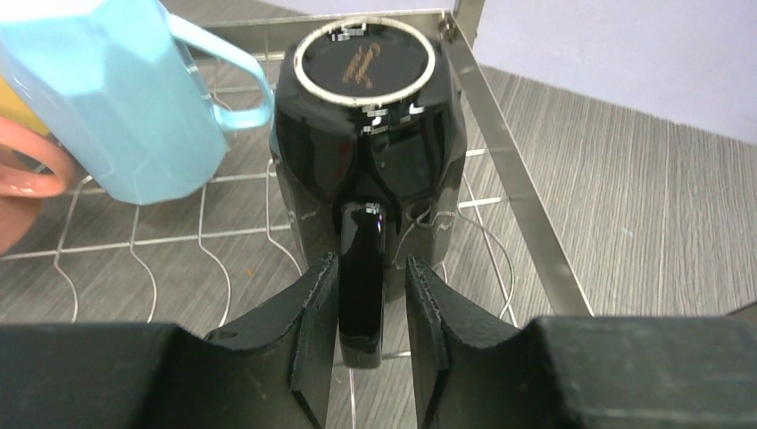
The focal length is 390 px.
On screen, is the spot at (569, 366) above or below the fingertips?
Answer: In the photo, the spot at (569, 366) is below the fingertips.
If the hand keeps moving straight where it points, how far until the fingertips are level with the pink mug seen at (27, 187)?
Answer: About 5.9 cm, forward only.
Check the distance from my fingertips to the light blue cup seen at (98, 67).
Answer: 14.0 cm.
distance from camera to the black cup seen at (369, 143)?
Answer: That's 12.6 cm.
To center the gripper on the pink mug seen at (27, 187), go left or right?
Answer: Left, that's it.
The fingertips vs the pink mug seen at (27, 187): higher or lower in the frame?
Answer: The fingertips are lower in the frame.
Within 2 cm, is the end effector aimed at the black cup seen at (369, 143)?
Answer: No.
